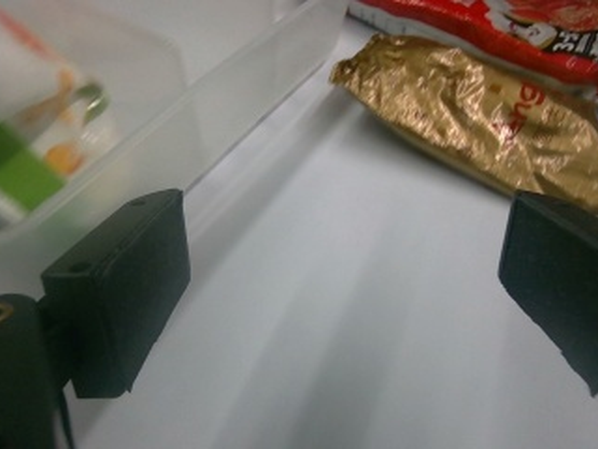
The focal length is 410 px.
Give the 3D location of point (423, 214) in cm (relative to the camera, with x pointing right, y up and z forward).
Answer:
(5.7, 0.5, 18.3)

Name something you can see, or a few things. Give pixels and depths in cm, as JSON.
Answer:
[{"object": "tub", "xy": [232, 103], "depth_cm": 16.4}, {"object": "gold packet", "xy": [522, 116], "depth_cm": 18.3}]

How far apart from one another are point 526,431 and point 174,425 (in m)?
0.12

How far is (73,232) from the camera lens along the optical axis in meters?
0.12

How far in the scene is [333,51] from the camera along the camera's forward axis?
0.25 meters

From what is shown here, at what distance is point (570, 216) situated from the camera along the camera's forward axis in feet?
0.26

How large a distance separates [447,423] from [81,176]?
0.445 ft

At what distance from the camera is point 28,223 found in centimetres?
10.4

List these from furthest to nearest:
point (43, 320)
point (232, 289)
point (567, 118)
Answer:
point (567, 118) > point (232, 289) > point (43, 320)

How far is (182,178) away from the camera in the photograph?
164mm

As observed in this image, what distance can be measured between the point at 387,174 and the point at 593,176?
91 millimetres

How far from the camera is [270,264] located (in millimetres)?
160

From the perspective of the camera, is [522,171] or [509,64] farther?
[509,64]

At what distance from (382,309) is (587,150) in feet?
0.40

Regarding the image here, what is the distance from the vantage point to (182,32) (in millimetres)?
251

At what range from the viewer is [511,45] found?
217mm

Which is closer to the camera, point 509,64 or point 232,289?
point 232,289

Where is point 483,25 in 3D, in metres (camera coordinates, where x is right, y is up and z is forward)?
(0.104, 0.112, 0.222)
